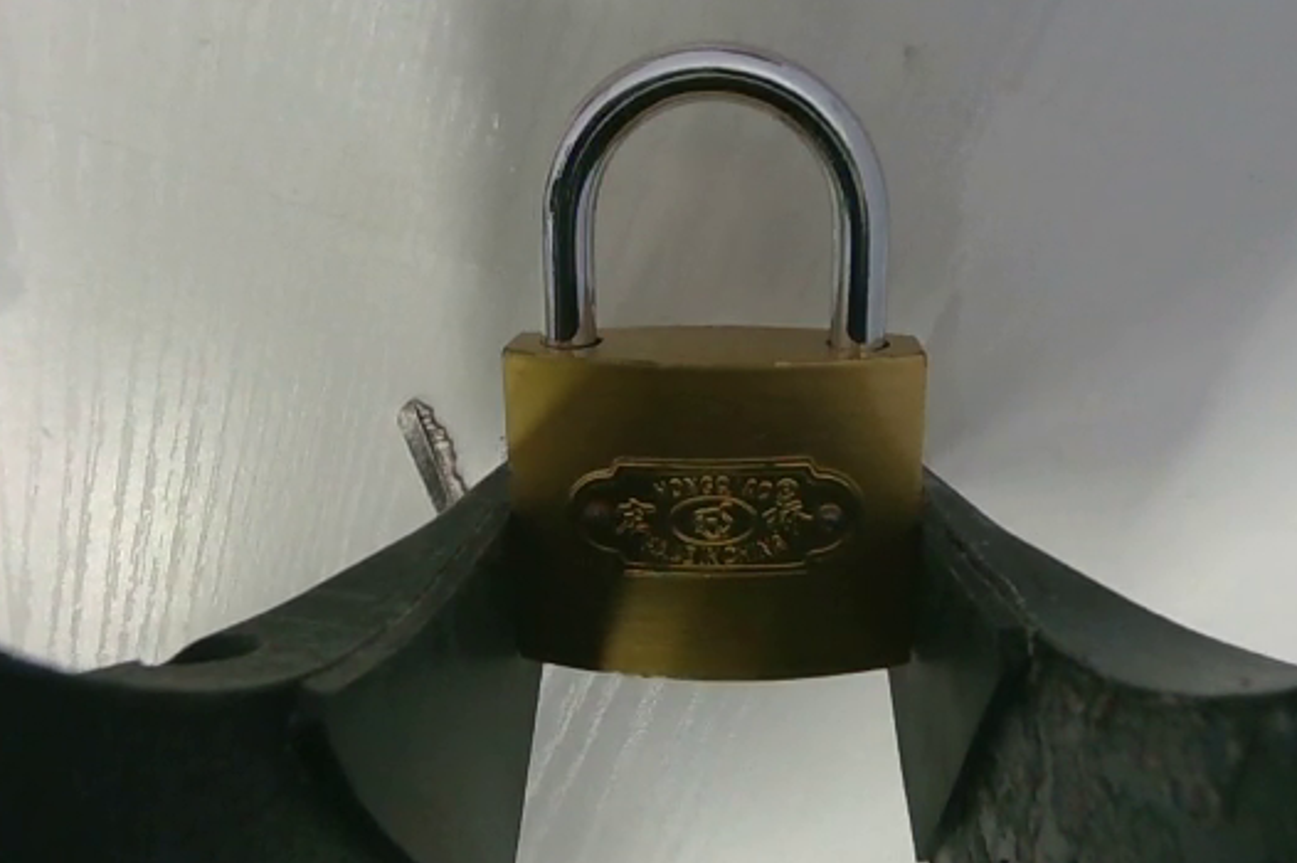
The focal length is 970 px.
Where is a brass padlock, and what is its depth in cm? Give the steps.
Position in the image: (716, 479)
Endpoints: (715, 48), (715, 676)
Size in pixels = 676 - 48 = 628 px
Real size ~ 7.2 cm
Depth = focal length * real size / size in pixels = 970 * 7.2 / 628 = 11.1 cm
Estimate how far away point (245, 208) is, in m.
0.131
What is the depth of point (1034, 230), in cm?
13.0
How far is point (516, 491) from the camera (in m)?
0.113
